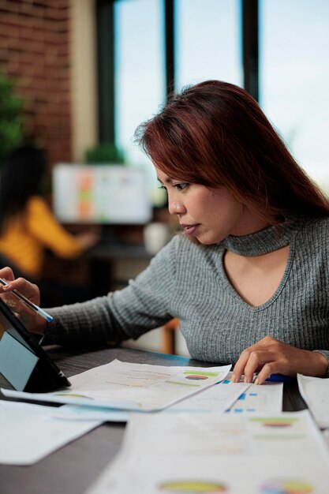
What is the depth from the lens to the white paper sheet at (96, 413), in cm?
85.2
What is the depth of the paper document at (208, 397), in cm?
90.1
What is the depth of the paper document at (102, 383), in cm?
98.8
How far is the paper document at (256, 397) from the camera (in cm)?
90.2
